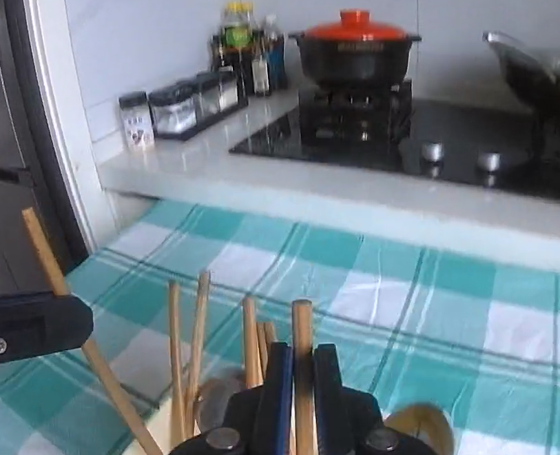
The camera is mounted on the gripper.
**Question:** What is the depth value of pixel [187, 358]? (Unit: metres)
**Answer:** 0.408 metres

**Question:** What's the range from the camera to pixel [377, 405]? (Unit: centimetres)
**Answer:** 9.4 centimetres

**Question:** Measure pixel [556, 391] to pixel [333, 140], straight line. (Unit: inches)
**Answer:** 20.9 inches

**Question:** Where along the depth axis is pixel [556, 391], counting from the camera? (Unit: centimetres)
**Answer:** 31.2 centimetres

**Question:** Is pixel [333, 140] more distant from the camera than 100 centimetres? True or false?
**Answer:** false

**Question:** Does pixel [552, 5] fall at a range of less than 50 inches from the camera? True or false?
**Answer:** true

